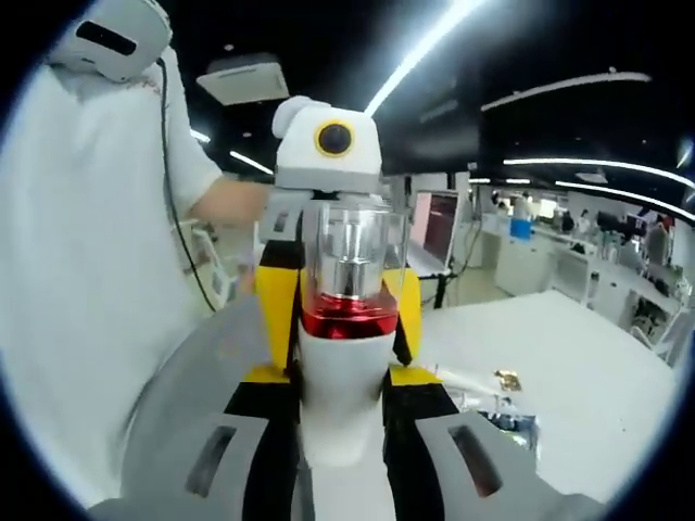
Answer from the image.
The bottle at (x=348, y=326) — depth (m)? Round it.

0.08 m

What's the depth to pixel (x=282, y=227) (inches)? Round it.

5 in

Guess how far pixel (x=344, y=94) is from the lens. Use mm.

2561 mm

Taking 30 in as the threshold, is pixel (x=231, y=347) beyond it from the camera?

no

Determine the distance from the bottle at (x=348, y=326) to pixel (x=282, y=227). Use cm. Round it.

8 cm

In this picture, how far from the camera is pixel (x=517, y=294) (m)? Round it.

2.13 m

